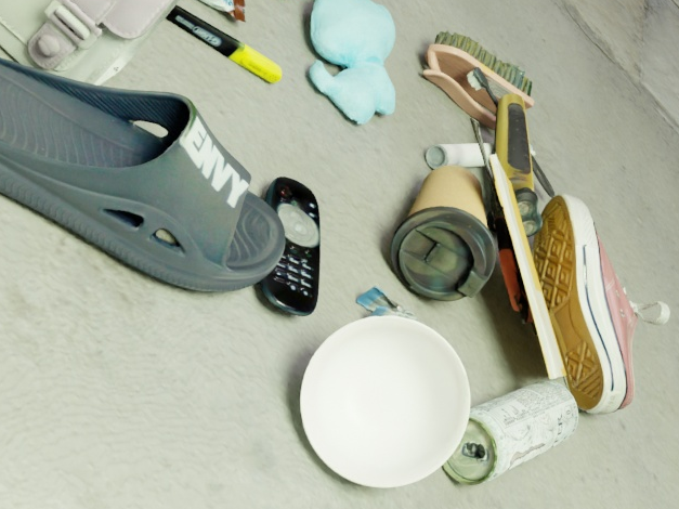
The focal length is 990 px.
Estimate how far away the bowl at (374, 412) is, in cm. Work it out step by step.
Opposite edges: (386, 314), (386, 489)
Actual size across the line of sight ≈ 12.6 cm
Size in the image = 489 - 314 = 175 px
Distance = focal length * actual size / size in the image = 990 * 12.6 / 175 = 71.3 cm
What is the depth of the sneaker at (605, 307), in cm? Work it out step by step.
Opposite edges: (563, 195), (622, 409)
Actual size across the line of sight ≈ 23.0 cm
Size in the image = sqrt((622 - 563)^2 + (409 - 195)^2) = 222 px
Distance = focal length * actual size / size in the image = 990 * 23.0 / 222 = 102.6 cm
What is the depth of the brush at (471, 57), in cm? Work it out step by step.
Opposite edges: (438, 33), (527, 108)
Actual size across the line of sight ≈ 13.7 cm
Size in the image = sqrt((527 - 438)^2 + (108 - 33)^2) = 116 px
Distance = focal length * actual size / size in the image = 990 * 13.7 / 116 = 116.9 cm
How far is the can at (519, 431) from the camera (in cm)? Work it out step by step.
Opposite edges: (442, 467), (575, 401)
Actual size across the line of sight ≈ 12.4 cm
Size in the image = sqrt((575 - 442)^2 + (467 - 401)^2) = 148 px
Distance = focal length * actual size / size in the image = 990 * 12.4 / 148 = 82.9 cm
